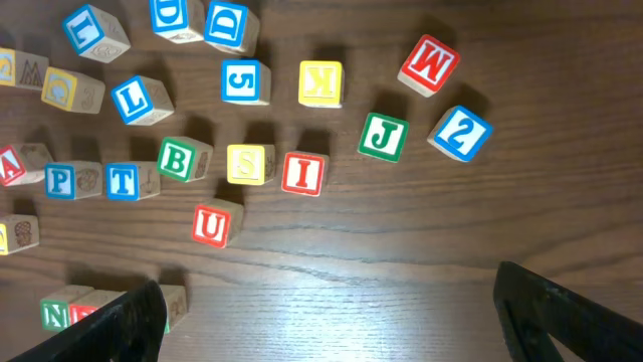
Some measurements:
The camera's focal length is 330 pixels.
Q: After applying np.flipud to the image, which would appear higher, the yellow block at (319, 73) or the yellow-edged block at (251, 157)?
A: the yellow-edged block
Q: Sweeping your gaze down the frame from its upper edge, which would you notice first, the yellow-edged block at (251, 157) or the yellow block at (319, 73)?
A: the yellow block
